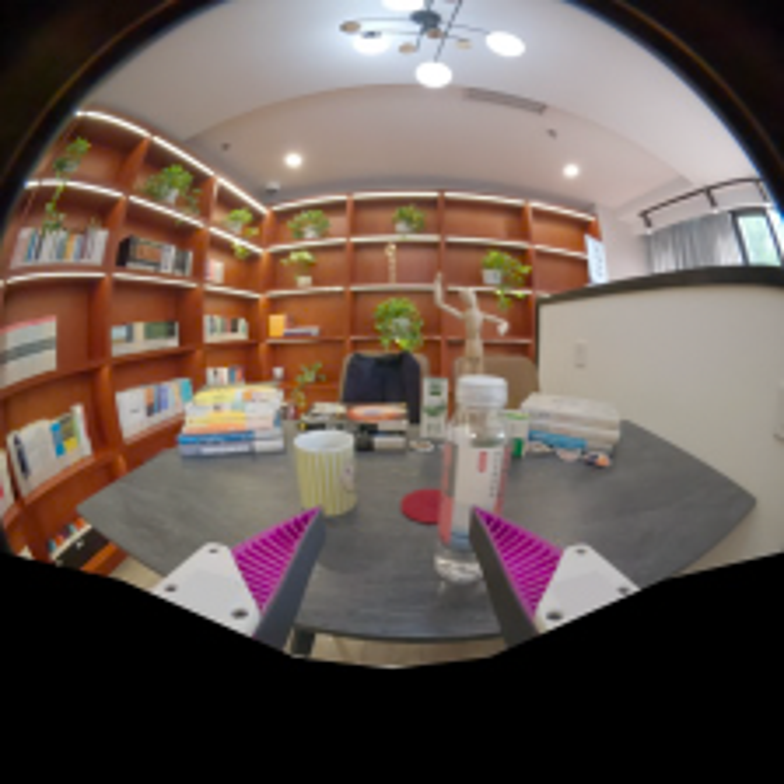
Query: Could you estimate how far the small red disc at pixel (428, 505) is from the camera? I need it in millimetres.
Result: 394 mm
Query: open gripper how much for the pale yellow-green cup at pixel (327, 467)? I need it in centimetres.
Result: 7.1 cm
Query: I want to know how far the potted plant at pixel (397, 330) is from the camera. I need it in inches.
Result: 97.7 in
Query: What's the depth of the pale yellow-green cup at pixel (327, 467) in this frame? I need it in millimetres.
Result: 352 mm
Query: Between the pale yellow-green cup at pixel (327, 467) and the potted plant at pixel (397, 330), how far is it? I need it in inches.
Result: 87.0 in
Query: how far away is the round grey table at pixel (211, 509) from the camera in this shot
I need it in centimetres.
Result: 34.8 cm
